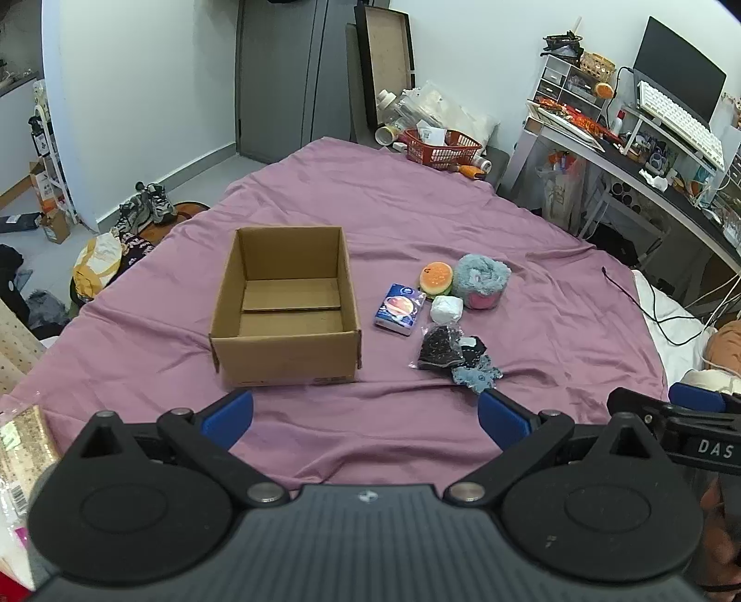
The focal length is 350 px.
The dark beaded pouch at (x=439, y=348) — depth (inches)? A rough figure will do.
16 inches
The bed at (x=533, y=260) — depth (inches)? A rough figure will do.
24 inches
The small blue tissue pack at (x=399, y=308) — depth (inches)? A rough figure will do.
18 inches
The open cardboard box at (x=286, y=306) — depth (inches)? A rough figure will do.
19 inches
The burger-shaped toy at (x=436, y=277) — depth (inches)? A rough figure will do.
20 inches
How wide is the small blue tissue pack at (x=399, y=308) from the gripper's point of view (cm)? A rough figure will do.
5 centimetres
